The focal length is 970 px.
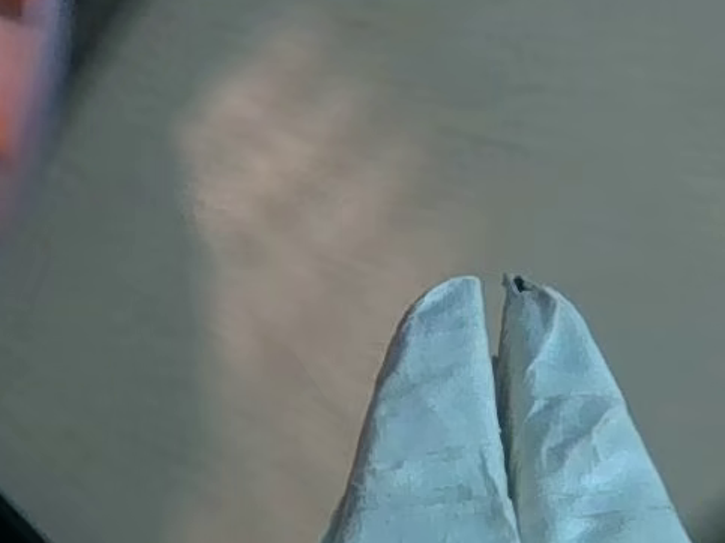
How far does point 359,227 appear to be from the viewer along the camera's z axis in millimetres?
310

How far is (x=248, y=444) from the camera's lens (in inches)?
13.18

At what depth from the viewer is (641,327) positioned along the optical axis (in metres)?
0.288

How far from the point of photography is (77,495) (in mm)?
360

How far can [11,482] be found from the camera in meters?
0.368

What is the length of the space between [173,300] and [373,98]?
0.320ft

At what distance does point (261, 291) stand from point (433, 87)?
8.6 centimetres

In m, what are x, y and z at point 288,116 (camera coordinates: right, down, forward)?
(-0.022, -0.048, 0.312)

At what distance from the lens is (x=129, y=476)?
352 mm

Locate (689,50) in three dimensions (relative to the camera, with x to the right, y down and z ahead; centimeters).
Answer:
(9.1, -6.1, 27.3)

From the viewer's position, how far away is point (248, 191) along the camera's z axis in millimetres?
320

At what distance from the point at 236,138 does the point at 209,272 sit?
45 millimetres

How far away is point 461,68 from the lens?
0.293m

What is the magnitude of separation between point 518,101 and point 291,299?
96 millimetres

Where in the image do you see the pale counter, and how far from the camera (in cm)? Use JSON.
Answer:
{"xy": [631, 95], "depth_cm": 27.9}
